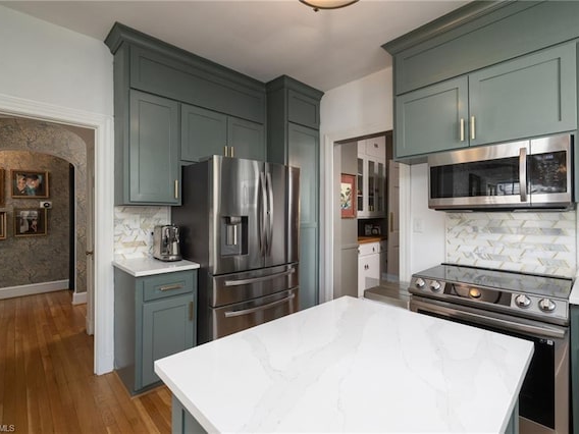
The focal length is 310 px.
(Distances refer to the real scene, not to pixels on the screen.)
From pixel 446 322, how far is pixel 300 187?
82.1 inches

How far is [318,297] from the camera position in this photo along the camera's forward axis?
3.41 m

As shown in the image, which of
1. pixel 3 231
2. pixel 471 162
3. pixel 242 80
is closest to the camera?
pixel 471 162

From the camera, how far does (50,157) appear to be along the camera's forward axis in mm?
5122

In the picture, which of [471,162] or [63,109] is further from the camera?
[63,109]

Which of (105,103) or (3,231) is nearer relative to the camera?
(105,103)

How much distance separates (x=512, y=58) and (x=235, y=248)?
224 centimetres

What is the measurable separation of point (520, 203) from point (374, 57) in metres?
1.70

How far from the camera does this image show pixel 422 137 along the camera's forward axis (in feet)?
7.14

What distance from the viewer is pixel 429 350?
37.7 inches

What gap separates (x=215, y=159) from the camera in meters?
2.29

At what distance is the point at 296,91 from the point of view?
3.17 meters

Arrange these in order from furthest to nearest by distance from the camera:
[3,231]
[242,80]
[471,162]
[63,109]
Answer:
1. [3,231]
2. [242,80]
3. [63,109]
4. [471,162]

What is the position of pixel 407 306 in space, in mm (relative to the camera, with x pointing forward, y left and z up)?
(2161, -844, -639)

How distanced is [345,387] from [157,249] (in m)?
2.30

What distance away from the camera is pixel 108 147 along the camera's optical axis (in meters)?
2.51

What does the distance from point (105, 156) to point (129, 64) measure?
0.74 metres

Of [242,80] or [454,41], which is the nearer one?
[454,41]

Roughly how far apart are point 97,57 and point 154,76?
466 millimetres

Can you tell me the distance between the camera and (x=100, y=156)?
2484 millimetres

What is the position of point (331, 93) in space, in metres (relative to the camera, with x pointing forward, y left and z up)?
(3.36, -0.47, 1.37)

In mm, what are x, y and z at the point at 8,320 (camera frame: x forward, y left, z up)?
(3726, 3339, -1233)

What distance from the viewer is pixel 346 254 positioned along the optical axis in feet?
12.9
